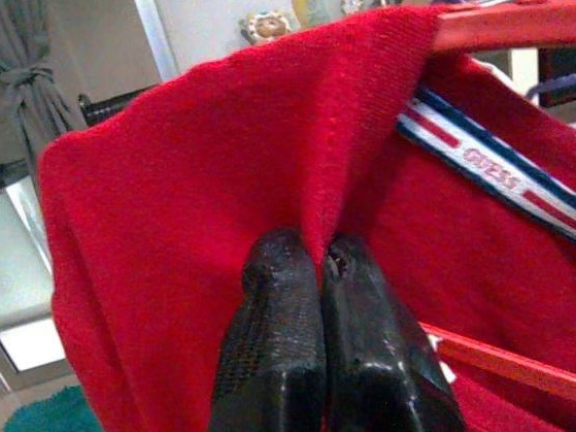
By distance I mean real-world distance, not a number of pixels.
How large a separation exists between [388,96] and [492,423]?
7.9 cm

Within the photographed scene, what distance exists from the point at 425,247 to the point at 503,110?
0.120 feet

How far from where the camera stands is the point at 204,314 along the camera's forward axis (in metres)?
0.112

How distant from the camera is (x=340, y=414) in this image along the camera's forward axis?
0.060 metres

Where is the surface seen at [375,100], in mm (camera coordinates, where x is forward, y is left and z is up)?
(81, -17, 22)

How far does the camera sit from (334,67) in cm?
7.9

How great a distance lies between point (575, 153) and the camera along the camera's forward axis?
0.095 meters

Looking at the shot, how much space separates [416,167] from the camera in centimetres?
10.2

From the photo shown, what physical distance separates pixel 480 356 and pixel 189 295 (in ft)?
0.243

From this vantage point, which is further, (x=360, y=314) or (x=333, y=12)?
(x=333, y=12)

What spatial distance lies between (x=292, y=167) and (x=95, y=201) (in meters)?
0.049

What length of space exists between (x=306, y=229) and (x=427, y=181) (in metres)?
0.035

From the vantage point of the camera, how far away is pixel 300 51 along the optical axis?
0.080m

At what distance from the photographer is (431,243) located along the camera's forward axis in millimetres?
106

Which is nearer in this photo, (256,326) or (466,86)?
(256,326)

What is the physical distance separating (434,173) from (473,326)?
0.041 meters

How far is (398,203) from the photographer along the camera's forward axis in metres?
0.105

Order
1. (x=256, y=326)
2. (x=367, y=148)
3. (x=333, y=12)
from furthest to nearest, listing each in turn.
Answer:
(x=333, y=12)
(x=367, y=148)
(x=256, y=326)

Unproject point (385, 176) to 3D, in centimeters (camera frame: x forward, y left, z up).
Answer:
(10.3, -2.4, 1.0)

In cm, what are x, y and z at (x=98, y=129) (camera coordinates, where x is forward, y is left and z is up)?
(9.6, 4.4, 2.0)

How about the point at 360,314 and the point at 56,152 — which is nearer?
the point at 360,314

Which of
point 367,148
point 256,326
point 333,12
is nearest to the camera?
point 256,326

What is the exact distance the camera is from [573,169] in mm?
97
